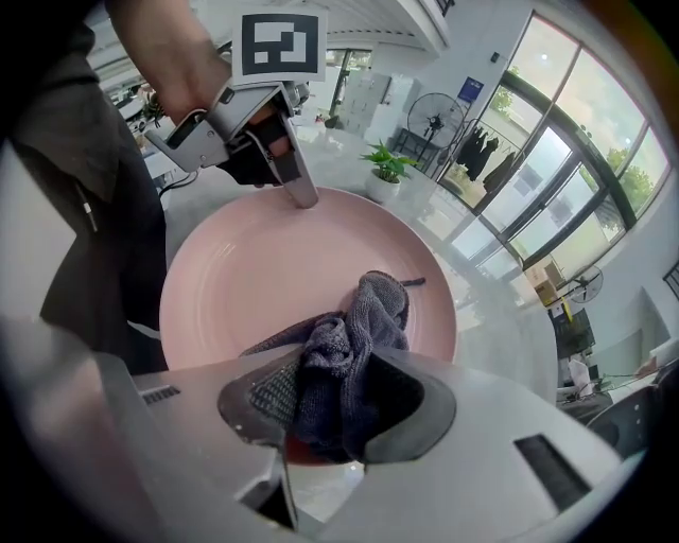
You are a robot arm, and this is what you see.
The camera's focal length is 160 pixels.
Between the spot at pixel column 389, row 161 and the spot at pixel column 472, row 156, the more distant from the lens is the spot at pixel column 472, row 156.
Looking through the camera, the spot at pixel column 398, row 135 is about 2.3 metres away.
The scene depth at the spot at pixel column 452, row 159 is 2.0 metres.
The spot at pixel column 441, row 167 sits 2.2 metres from the camera.
